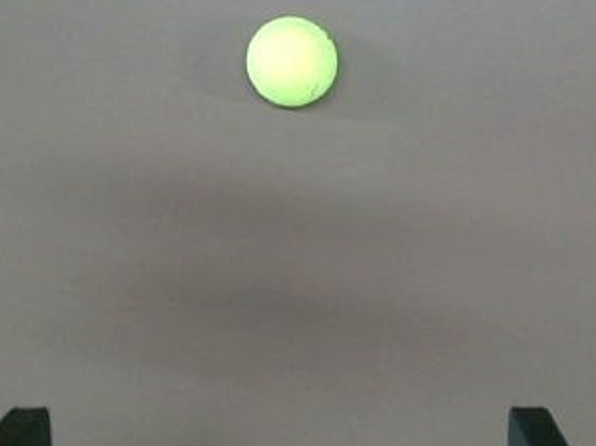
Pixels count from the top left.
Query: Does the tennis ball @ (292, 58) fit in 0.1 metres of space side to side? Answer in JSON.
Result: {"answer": true}
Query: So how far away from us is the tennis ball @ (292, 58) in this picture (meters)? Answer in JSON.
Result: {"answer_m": 0.557}
